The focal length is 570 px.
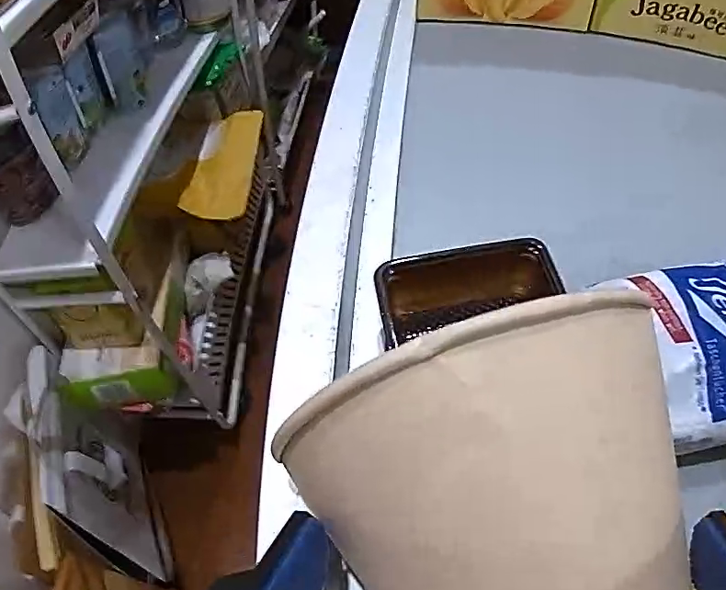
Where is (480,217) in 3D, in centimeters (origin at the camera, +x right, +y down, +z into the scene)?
(4.4, -3.0, 21.2)

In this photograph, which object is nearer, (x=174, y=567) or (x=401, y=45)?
(x=401, y=45)

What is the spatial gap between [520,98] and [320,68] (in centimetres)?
120.2

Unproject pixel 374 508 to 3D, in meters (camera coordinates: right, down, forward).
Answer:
(0.001, 0.032, 0.082)

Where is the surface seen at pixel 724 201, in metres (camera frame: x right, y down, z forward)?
(0.156, -0.047, 0.211)

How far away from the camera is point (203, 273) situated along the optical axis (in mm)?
807

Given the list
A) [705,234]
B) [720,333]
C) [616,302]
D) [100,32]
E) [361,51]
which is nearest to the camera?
[616,302]

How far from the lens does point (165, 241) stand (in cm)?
77.2

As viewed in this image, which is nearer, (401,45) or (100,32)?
(401,45)

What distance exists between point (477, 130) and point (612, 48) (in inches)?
4.85

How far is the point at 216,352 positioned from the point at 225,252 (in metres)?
0.148

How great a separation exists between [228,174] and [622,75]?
0.627 meters

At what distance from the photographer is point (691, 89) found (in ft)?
0.861

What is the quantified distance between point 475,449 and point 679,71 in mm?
302

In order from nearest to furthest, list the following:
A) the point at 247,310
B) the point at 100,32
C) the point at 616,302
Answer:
the point at 616,302 → the point at 100,32 → the point at 247,310

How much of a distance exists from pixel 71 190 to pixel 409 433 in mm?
472

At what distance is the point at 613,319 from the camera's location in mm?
78

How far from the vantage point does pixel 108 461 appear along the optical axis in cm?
69.3

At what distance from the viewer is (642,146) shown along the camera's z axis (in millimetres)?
233

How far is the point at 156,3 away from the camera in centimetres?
68.4

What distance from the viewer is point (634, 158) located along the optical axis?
229 mm

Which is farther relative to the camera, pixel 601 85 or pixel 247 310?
pixel 247 310

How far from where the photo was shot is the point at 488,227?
0.209 meters
